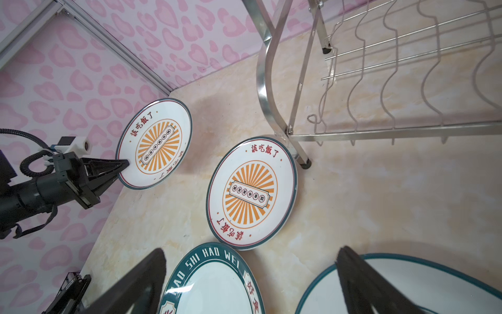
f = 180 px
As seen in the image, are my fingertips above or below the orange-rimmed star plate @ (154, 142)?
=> In the image, the fingertips are below the orange-rimmed star plate @ (154, 142).
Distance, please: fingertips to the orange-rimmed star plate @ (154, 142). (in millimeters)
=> Distance is 389 mm.
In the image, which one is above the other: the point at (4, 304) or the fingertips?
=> The fingertips appear above the point at (4, 304) in the image.
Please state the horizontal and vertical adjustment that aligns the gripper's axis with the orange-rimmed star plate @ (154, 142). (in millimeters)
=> The gripper should go 215 mm left and 64 mm down.
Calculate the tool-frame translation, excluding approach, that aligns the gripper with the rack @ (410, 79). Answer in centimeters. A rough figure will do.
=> The sideways and vertical offset from the gripper's axis to the rack @ (410, 79) is 22 cm right and 7 cm up.
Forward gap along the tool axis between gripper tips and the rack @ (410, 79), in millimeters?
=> It's 191 mm.
